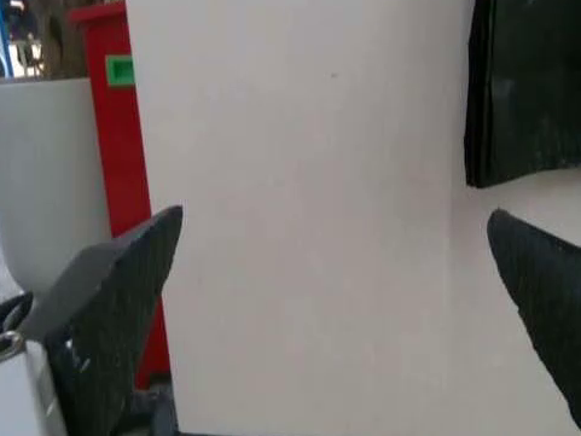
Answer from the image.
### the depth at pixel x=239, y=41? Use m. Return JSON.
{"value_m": 0.508}

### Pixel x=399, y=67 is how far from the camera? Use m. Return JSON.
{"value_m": 0.484}

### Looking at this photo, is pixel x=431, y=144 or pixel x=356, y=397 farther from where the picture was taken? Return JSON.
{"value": "pixel x=356, y=397"}

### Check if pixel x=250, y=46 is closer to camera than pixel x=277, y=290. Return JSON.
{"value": true}

